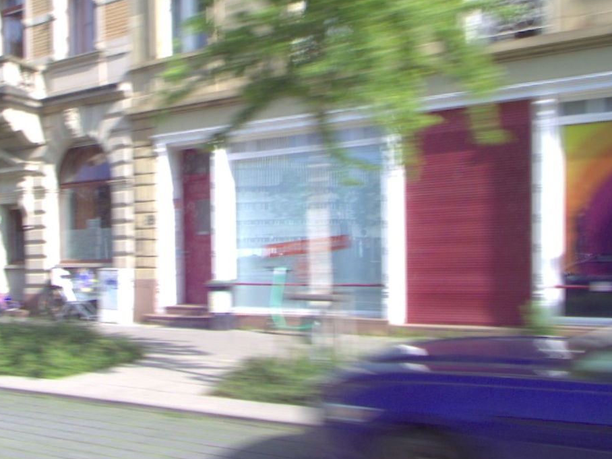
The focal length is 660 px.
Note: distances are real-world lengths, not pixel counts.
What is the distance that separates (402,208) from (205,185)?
4390 millimetres

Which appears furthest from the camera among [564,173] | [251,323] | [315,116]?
[251,323]

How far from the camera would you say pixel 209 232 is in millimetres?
13817

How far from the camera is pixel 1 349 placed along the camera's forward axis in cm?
832

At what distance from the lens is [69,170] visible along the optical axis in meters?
15.4

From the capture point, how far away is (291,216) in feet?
41.6

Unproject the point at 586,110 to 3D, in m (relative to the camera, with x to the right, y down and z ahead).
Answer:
(4.08, -1.67, 10.68)

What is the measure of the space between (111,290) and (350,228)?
518 centimetres

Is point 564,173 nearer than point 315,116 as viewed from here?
No

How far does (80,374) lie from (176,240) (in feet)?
20.1

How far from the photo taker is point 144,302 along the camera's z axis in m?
13.5

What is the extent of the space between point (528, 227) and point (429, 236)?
150 centimetres

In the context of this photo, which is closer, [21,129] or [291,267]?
[291,267]

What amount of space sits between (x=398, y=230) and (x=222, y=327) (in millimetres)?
3533

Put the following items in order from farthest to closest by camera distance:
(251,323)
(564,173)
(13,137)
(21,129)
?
(13,137) > (21,129) > (251,323) > (564,173)

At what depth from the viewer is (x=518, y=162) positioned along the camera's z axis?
10893mm

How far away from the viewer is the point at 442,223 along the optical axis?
446 inches

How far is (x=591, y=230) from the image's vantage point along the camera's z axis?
10552mm

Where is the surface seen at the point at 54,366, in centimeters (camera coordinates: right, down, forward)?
(-321, 168, 804)

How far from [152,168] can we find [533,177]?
7.19m

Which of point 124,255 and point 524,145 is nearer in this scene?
point 524,145

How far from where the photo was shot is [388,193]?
11550 mm

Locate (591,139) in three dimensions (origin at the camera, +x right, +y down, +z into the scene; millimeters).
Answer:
(4127, -1245, 10583)
